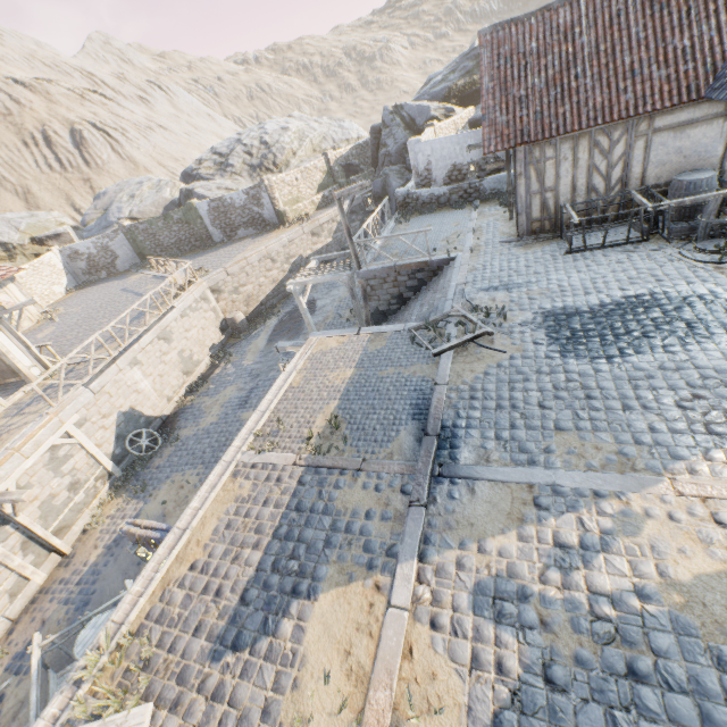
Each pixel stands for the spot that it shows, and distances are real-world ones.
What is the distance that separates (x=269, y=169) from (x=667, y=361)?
106 ft

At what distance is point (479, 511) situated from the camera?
5.36 meters

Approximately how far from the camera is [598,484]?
17.0ft

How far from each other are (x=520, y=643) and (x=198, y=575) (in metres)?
4.75

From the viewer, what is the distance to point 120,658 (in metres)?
5.00

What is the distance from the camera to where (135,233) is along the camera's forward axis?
2805 cm

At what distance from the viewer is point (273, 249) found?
22531 mm

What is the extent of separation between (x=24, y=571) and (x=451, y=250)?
16823 mm

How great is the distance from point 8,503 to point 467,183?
2093 cm

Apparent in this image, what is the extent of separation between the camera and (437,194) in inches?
722

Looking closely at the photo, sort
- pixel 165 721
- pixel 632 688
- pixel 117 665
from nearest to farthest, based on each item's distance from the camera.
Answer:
pixel 632 688
pixel 165 721
pixel 117 665

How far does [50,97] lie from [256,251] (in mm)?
58359

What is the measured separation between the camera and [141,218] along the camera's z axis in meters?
29.3

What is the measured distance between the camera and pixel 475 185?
17.3m

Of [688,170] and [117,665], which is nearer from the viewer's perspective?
[117,665]

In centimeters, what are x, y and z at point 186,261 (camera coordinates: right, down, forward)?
(-955, -550, 1966)

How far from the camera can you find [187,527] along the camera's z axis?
21.5 ft

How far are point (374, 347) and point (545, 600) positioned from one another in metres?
6.69

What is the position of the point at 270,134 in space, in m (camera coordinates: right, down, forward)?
(-8.44, -20.86, 33.12)

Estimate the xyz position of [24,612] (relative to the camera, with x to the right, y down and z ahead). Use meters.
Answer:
(-9.42, 6.93, 10.10)

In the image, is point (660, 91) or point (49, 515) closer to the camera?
point (660, 91)

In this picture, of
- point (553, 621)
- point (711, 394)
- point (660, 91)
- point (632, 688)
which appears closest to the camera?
point (632, 688)

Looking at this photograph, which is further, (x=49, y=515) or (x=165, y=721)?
(x=49, y=515)
